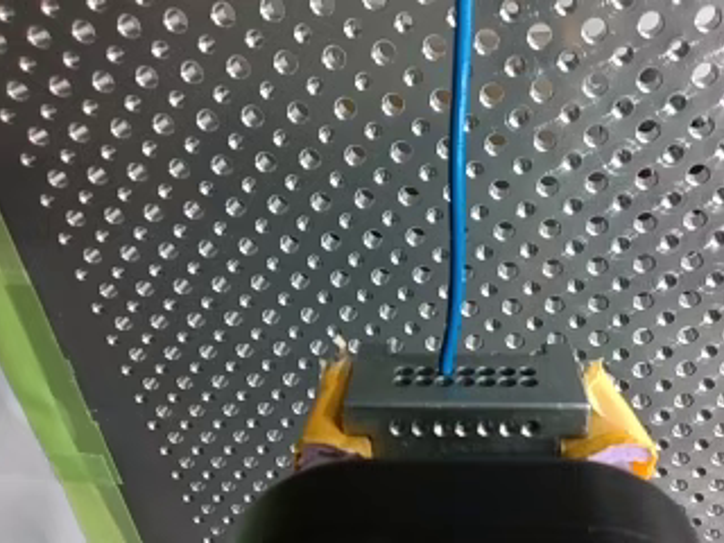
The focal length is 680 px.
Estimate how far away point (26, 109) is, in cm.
29.4
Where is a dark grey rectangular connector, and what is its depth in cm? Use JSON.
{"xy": [496, 410], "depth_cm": 11.0}
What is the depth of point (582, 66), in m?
0.260
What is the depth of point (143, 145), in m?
0.298
